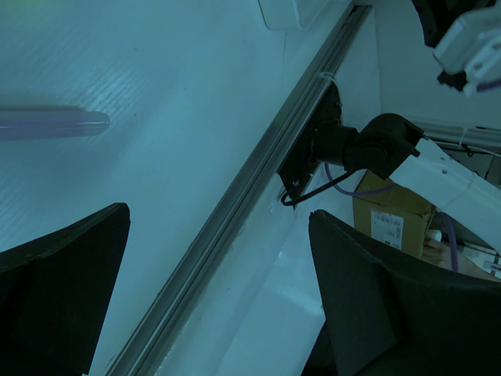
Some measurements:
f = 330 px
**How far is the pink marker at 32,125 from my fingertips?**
13 centimeters.

